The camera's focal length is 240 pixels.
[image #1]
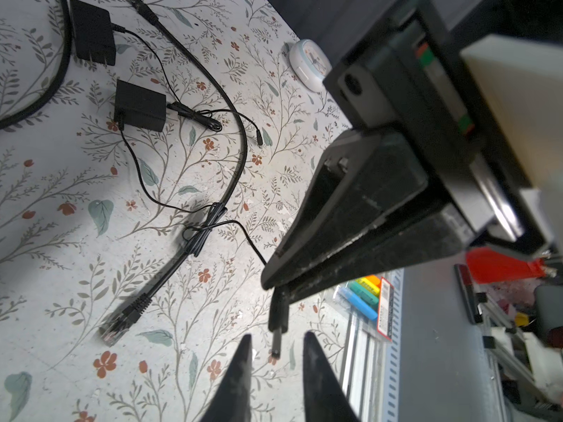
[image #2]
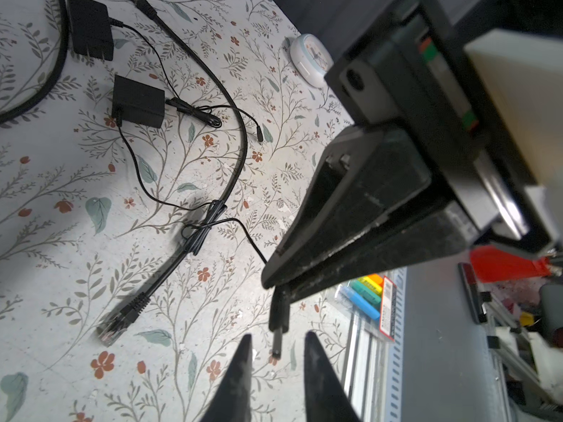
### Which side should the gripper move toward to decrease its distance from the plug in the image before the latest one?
Left

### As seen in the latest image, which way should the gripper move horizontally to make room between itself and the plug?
Right

